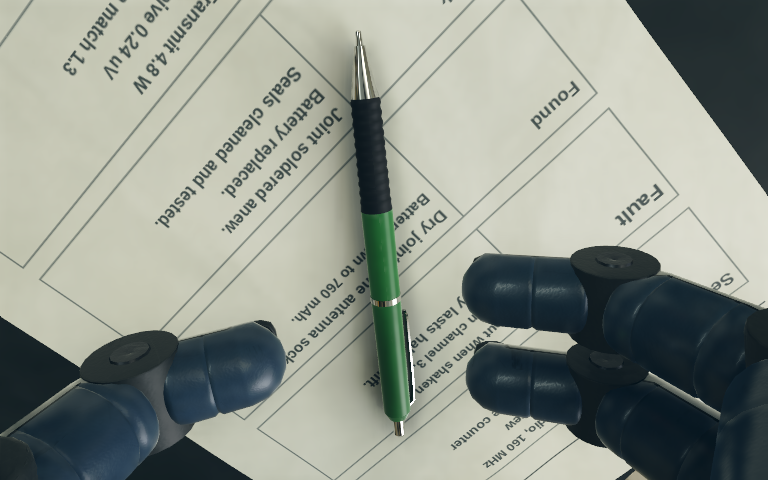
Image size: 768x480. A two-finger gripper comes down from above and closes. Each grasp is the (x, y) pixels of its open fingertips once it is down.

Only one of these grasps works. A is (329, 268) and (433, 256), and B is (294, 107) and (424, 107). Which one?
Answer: A

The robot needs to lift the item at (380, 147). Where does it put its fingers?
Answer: [[332, 266], [430, 256]]

